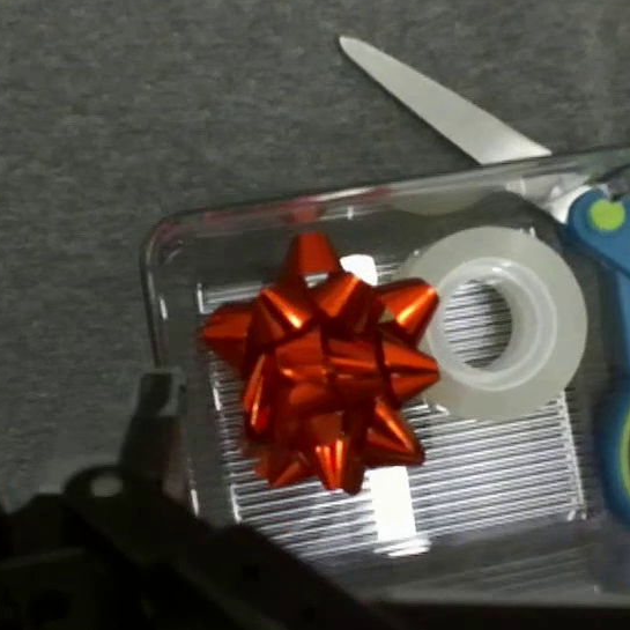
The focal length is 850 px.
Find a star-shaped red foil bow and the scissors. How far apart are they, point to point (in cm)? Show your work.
Star-shaped red foil bow: at (315, 343), depth ≈ 21.0 cm
Scissors: at (613, 224), depth ≈ 24.4 cm
Difference in the image plane ≈ 9.4 cm
Depth difference = 24.4 − 21.0 = 3.4 cm
Distance = √(difference in the image plane² + depth difference²) = √(9.4² + 3.4²) = 10.0 cm
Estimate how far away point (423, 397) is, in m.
0.238
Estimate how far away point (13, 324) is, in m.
0.237
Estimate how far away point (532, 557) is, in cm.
24.4
